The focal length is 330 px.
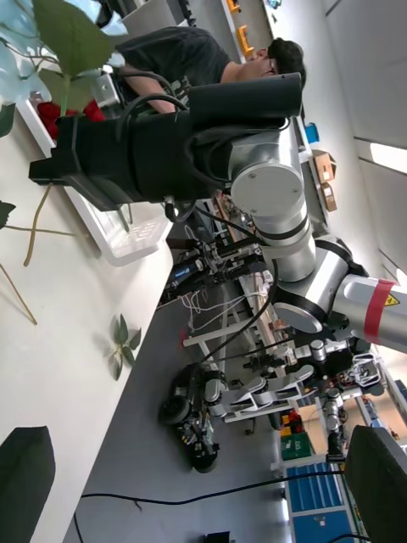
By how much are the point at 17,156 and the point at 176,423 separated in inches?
79.00

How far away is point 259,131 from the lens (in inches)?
10.74

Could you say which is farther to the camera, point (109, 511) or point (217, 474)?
point (217, 474)

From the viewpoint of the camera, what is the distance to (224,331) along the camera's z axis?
278.9 centimetres

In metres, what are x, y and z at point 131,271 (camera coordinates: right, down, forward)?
(-0.163, 0.000, 0.770)

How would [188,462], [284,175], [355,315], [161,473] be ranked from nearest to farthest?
1. [284,175]
2. [355,315]
3. [161,473]
4. [188,462]

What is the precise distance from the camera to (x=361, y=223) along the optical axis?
558.4 centimetres

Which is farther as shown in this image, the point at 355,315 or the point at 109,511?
the point at 109,511

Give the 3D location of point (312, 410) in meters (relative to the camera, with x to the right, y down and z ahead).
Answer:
(1.701, 2.128, 5.076)

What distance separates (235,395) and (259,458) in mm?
2009

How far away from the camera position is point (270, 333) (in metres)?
2.847

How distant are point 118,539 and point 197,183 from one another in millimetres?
1768

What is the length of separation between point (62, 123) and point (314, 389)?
2.295 m

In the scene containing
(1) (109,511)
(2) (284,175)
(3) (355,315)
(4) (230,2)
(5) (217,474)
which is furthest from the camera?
(4) (230,2)

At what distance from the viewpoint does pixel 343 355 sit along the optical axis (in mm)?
2086

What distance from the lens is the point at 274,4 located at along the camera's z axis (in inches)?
175.40

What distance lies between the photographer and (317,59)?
15.760 feet

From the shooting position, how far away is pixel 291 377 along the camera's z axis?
2.215m

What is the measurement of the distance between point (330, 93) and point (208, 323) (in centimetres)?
403.4

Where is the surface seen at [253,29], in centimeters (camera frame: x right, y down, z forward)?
(72.3, -341.2, 462.2)

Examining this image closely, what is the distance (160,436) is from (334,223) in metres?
4.733

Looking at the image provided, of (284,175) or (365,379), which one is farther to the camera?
(365,379)

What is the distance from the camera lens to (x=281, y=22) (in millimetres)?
4649
